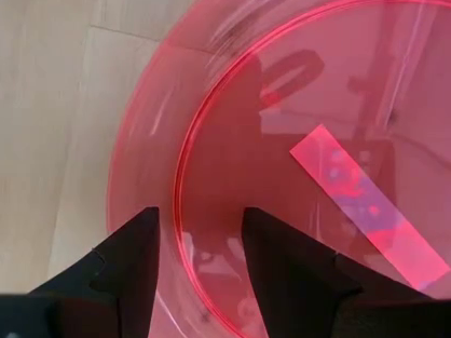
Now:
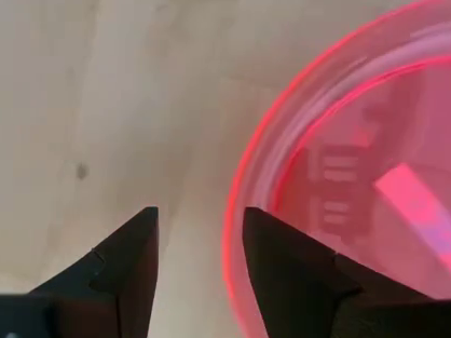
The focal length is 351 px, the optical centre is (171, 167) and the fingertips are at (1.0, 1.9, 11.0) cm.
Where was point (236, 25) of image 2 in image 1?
out of view
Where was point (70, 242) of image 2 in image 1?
out of view
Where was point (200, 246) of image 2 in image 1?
[90, 236]
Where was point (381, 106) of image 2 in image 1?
[290, 56]
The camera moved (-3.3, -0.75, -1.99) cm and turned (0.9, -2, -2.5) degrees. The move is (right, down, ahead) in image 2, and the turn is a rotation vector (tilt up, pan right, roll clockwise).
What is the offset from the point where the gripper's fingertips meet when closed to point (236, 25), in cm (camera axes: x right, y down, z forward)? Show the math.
Match in image 1: out of view, so can't triangulate
Depth: about 11.8 cm
Right of the camera = (x - centre x) * depth / focal length = (236 - 171) * 11.8 / 351 = 2.2 cm
Down from the camera = (y - centre y) * depth / focal length = (25 - 167) * 11.8 / 351 = -4.8 cm
From the fingertips = (right, down, depth) - fingertips = (2.2, -4.8, 11.8) - (1.0, 1.9, 11.0) = (1.2, -6.7, 0.8) cm
Between the fingers? no
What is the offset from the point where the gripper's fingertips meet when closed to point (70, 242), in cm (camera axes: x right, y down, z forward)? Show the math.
Match in image 1: out of view, so can't triangulate
Depth: about 13.9 cm
Right of the camera = (x - centre x) * depth / focal length = (70 - 171) * 13.9 / 351 = -4.0 cm
Down from the camera = (y - centre y) * depth / focal length = (242 - 167) * 13.9 / 351 = 3.0 cm
From the fingertips = (right, down, depth) - fingertips = (-4.0, 3.0, 13.9) - (1.0, 1.9, 11.0) = (-5.0, 1.1, 2.9) cm
Between the fingers? no
